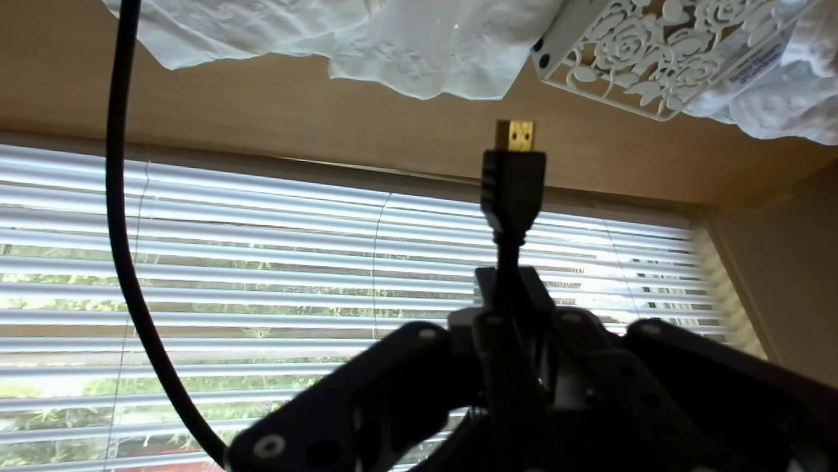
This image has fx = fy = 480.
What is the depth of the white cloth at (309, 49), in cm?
36.8
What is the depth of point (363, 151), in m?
0.50
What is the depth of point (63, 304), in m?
0.40
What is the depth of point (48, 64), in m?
0.37
